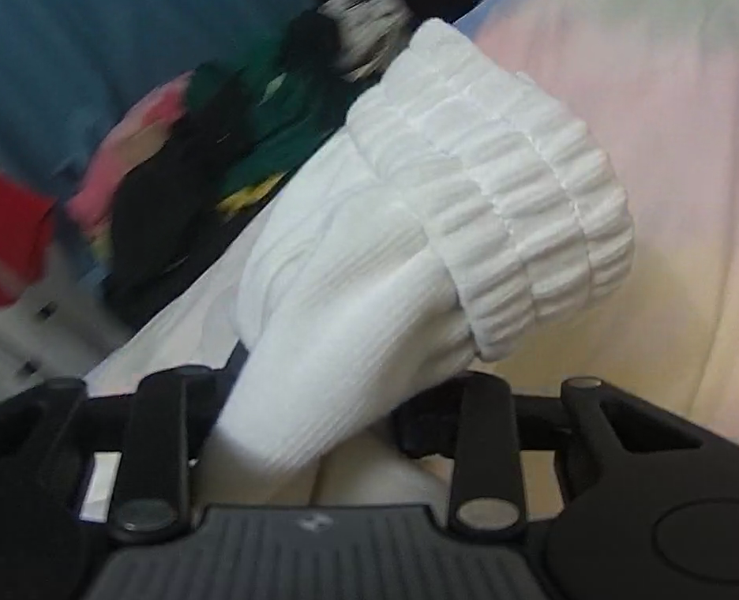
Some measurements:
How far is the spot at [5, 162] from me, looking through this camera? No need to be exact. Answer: Around 1.4m.
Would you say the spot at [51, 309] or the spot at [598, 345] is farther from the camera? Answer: The spot at [51, 309].
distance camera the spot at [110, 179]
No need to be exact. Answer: Around 1.4m.
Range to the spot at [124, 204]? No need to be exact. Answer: Around 1.2m.
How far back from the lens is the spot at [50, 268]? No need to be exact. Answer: Around 1.4m.
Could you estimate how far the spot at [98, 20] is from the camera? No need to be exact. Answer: Around 1.4m.
